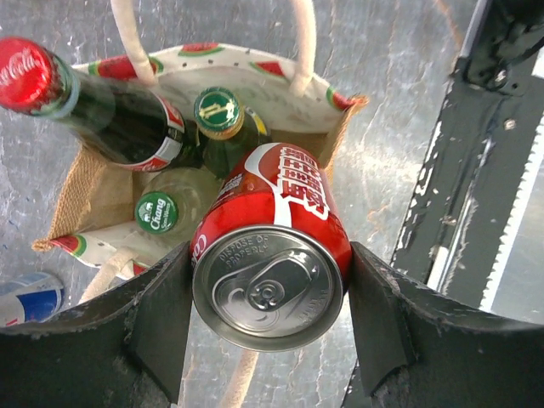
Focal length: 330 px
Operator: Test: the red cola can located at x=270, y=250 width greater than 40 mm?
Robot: Yes.
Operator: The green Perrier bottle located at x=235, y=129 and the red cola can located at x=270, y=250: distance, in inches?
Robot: 3.8 in.
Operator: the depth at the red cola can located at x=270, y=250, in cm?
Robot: 11.1 cm.
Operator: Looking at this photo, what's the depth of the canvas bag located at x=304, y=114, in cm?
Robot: 28.6 cm.
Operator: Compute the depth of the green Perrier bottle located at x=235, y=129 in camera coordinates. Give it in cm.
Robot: 18.7 cm.
